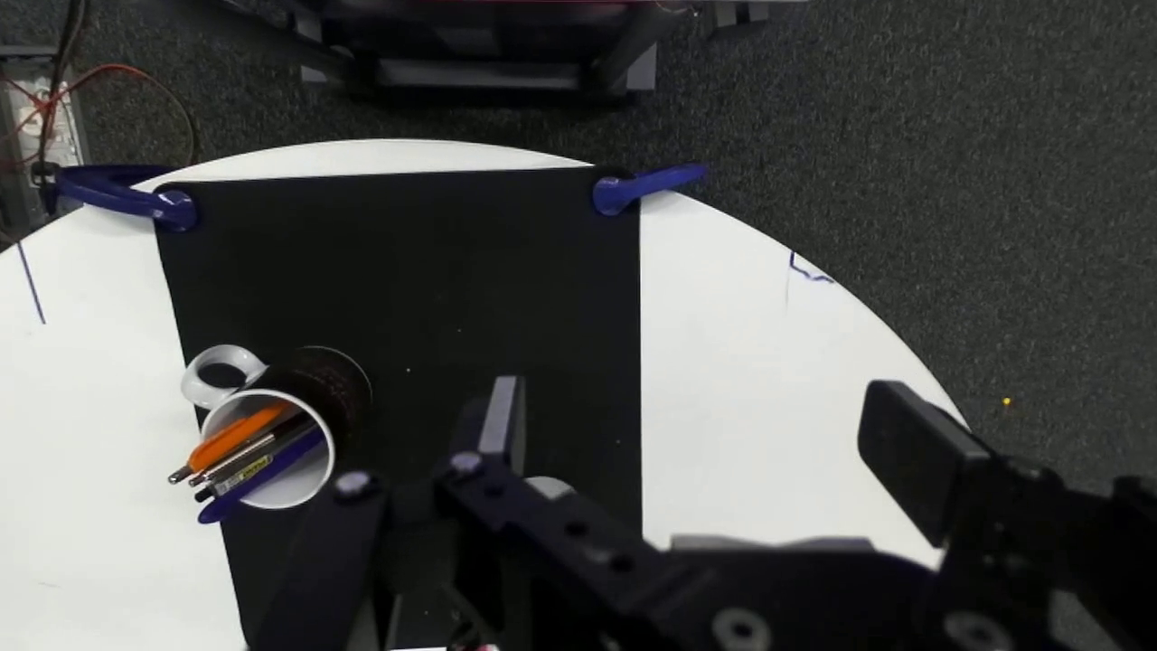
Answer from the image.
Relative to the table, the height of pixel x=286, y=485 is 8 cm.
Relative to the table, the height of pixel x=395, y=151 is 0 cm.
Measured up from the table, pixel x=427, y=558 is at 39 cm.
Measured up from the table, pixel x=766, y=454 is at 0 cm.
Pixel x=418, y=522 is 39 cm above the table.
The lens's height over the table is 49 cm.
